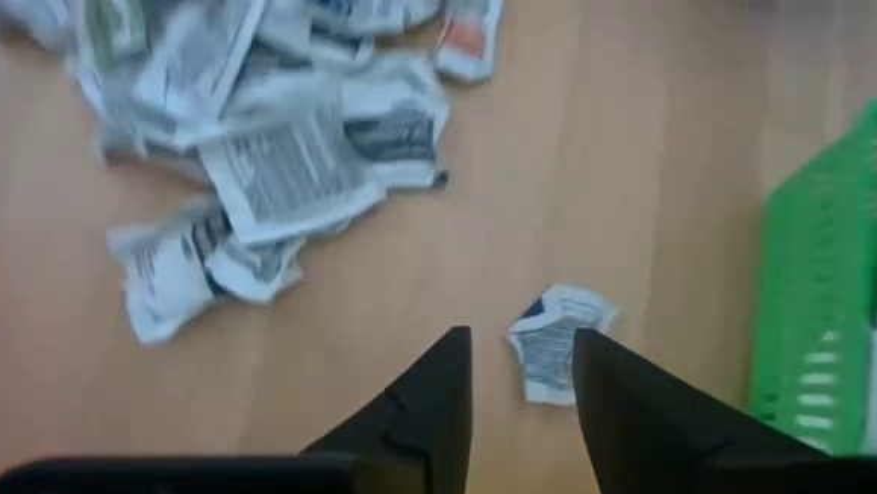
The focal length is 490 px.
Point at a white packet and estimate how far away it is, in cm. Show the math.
Pixel: (568, 309)
Edges: (527, 397), (580, 288)
Apparent size = sqrt((580 - 527)^2 + (397 - 288)^2) = 121 px
True size: about 4.8 cm
Depth = focal length * true size / apparent size = 490 * 4.8 / 121 = 19.4 cm
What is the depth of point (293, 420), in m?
0.171
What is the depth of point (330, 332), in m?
0.179
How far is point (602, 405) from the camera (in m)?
0.084
